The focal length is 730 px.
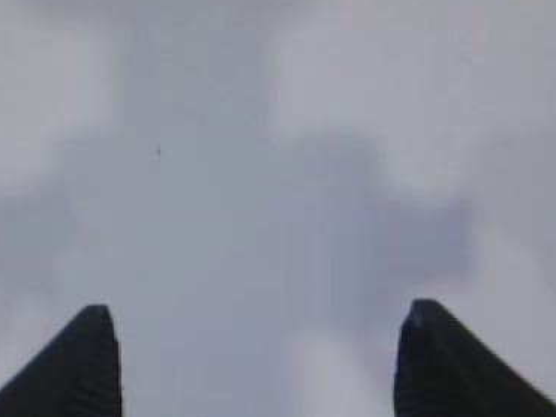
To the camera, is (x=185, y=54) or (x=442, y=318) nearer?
(x=442, y=318)

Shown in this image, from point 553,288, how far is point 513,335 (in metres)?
0.019

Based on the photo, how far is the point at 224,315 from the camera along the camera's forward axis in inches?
9.14

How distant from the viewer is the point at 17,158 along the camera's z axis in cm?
23.8

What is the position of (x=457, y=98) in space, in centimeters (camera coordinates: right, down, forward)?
(5.7, -3.5, 23.4)

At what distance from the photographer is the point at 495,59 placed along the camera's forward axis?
234 millimetres

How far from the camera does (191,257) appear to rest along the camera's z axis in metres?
0.234

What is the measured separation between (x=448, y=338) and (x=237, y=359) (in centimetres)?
13.6

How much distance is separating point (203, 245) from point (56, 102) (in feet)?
0.222

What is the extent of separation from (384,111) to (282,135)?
0.110ft

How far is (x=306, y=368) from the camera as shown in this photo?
0.755 ft

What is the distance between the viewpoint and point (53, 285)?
0.771 feet

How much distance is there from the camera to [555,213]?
0.756ft

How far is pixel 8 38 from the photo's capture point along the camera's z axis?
0.792 ft

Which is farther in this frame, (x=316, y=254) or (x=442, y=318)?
(x=316, y=254)

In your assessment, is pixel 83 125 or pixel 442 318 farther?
pixel 83 125

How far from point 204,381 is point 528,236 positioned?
11.0 cm

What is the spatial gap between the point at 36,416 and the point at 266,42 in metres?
0.174

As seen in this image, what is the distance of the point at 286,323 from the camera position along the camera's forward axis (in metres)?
0.231

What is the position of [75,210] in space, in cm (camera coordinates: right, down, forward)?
(-6.5, 0.1, 23.6)

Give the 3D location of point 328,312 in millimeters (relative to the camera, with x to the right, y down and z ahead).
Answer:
(16, 32, 231)
